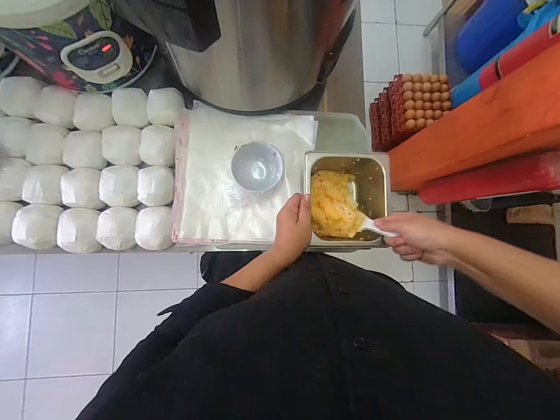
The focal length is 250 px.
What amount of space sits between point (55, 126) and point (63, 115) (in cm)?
2.6

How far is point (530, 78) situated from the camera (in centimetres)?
63.4

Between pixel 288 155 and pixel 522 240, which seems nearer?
pixel 288 155

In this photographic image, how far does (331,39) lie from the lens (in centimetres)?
43.3

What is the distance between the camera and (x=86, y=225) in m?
0.454

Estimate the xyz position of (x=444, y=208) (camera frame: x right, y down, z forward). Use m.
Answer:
(0.869, -0.005, 1.312)

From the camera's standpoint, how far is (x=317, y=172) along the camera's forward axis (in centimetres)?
51.0

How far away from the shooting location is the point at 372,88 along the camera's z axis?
151.3cm

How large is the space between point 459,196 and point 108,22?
121.5 cm

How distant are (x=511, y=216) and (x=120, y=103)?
182.2 cm

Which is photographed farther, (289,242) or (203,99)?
(203,99)

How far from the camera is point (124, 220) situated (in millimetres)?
460

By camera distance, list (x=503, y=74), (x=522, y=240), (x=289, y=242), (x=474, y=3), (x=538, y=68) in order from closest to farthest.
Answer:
(x=289, y=242)
(x=538, y=68)
(x=503, y=74)
(x=474, y=3)
(x=522, y=240)

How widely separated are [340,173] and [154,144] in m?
0.384

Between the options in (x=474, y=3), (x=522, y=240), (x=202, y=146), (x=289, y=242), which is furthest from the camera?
(x=522, y=240)

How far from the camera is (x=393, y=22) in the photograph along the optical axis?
148.6cm

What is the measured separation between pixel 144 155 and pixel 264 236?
0.952 feet

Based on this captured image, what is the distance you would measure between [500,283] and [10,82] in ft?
2.794

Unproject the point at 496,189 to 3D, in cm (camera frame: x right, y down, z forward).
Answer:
(77.3, -7.3, 88.4)

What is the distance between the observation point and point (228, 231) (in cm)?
50.5

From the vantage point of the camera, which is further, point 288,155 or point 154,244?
point 288,155

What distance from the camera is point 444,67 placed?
1372 millimetres

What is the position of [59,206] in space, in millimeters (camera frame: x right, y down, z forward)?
(-418, -7, 470)
